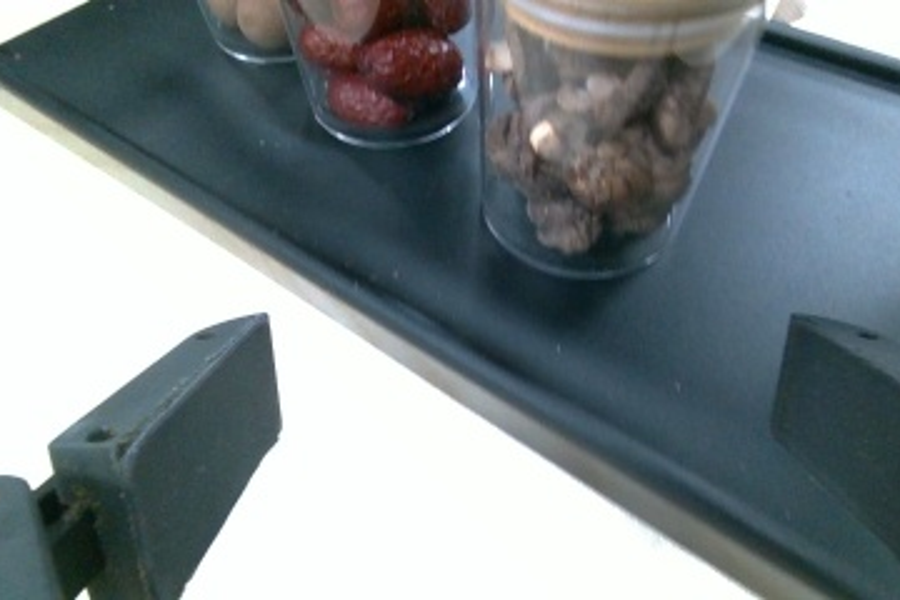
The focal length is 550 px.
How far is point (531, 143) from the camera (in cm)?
13.7
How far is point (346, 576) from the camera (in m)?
0.13
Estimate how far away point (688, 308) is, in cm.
15.7
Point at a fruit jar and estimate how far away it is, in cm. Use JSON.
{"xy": [611, 73], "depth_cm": 11.6}
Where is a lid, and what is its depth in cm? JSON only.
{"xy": [618, 28], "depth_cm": 10.9}
